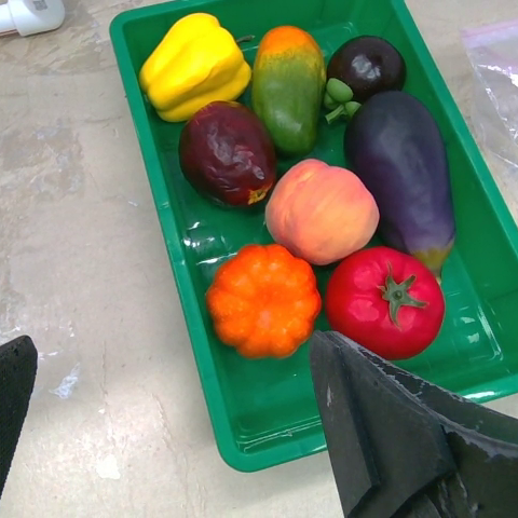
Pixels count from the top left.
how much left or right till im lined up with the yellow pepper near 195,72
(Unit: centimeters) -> 0.2 to the right
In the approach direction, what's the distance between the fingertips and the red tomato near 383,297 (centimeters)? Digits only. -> 10.9
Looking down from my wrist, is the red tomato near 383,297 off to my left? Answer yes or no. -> no
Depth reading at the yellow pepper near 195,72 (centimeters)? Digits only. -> 37.0
